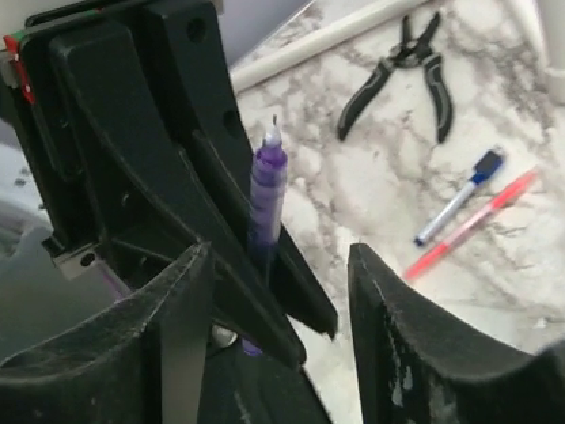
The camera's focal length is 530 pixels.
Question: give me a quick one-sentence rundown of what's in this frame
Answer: A black gripper holds a purple pen between its fingers above a marble-patterned surface with pliers, a blue-and-white marker and a red pen on it.

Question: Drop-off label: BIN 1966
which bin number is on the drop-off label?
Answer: Bin 1966

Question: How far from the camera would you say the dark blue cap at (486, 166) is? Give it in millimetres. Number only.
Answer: 447

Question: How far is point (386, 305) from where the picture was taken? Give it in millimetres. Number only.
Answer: 97

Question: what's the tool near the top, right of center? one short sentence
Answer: It's a pair of pliers with black handles.

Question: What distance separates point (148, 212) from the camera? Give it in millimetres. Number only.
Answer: 196

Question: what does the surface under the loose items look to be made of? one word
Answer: Marble

